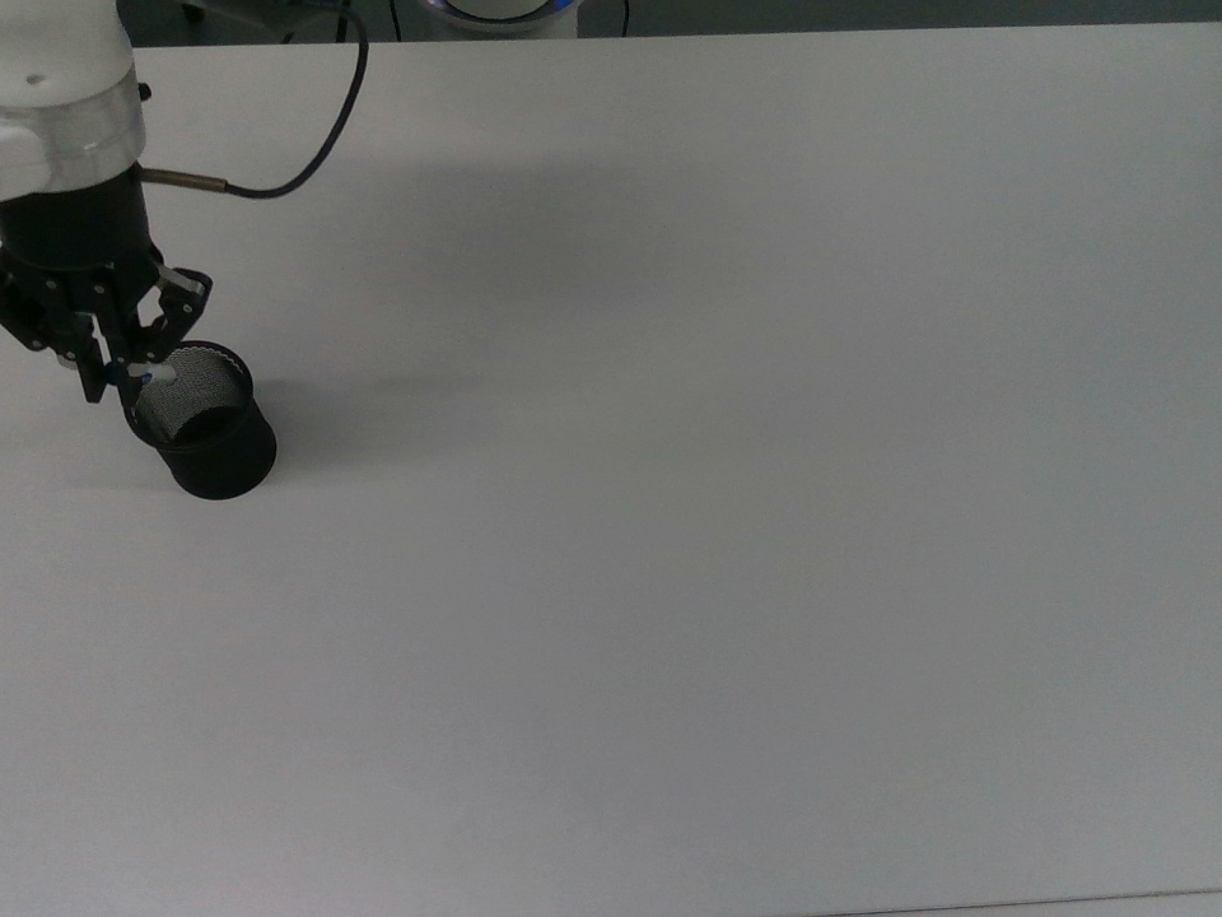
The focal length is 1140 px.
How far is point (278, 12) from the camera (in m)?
0.547
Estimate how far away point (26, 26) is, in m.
0.481
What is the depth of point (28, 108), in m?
0.507
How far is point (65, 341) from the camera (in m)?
0.655
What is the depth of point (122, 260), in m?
0.599
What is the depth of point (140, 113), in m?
0.560
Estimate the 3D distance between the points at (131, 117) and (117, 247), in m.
0.072
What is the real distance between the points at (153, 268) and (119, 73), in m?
0.123
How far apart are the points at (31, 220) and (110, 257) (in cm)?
4.2
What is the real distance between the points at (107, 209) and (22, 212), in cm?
3.9
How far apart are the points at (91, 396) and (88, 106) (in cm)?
22.4
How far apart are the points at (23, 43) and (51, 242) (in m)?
0.112
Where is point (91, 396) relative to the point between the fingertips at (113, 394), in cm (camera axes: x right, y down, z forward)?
-0.8, 0.2, -1.4
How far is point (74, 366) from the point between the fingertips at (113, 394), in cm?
3.4
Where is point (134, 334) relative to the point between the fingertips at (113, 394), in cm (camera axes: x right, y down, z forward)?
2.6, -3.4, -3.3
